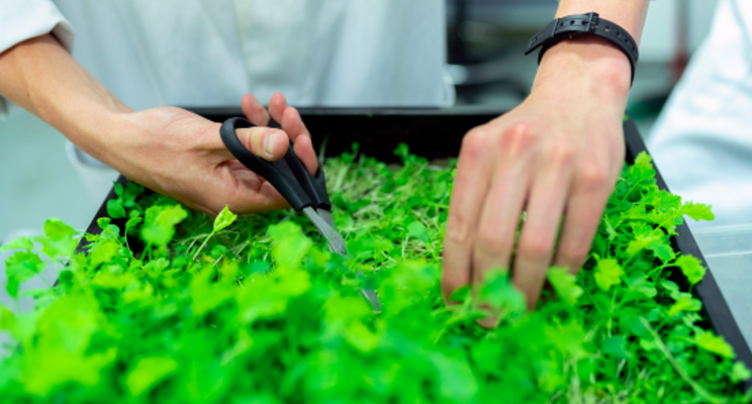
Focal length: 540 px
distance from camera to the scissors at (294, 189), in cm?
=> 36.1 centimetres.
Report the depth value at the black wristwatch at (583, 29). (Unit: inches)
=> 13.1 inches.
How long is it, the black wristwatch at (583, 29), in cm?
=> 6.5 centimetres.
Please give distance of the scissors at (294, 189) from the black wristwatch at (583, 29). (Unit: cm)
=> 21.0 centimetres.
